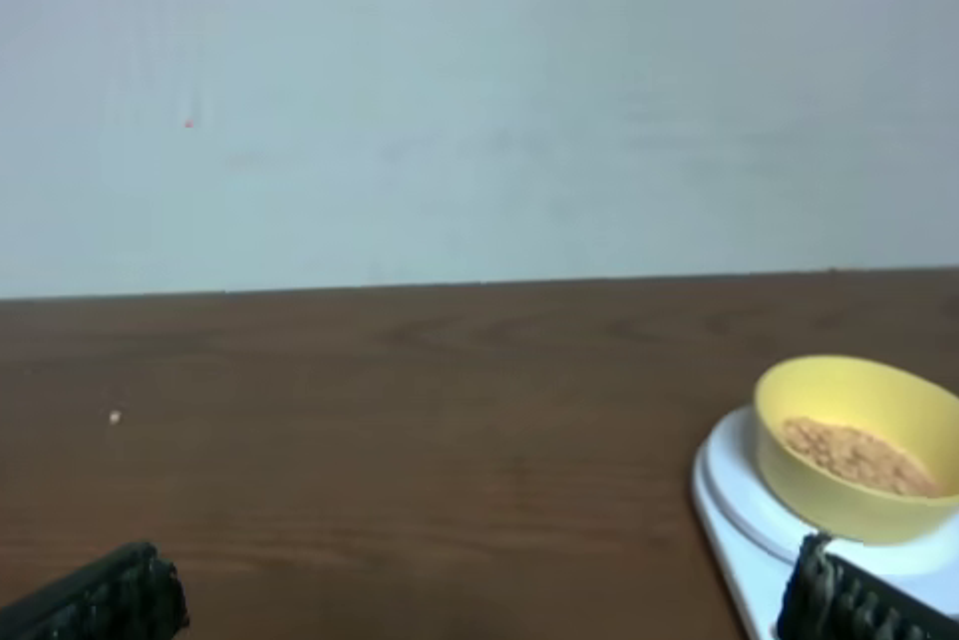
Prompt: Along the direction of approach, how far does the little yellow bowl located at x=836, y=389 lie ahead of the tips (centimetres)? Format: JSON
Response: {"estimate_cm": 27}

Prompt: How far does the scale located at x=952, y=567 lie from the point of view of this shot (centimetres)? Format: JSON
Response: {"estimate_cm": 34}

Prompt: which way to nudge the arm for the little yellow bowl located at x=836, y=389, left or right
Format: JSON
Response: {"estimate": "right"}

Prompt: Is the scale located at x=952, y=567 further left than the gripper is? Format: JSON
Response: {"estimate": false}

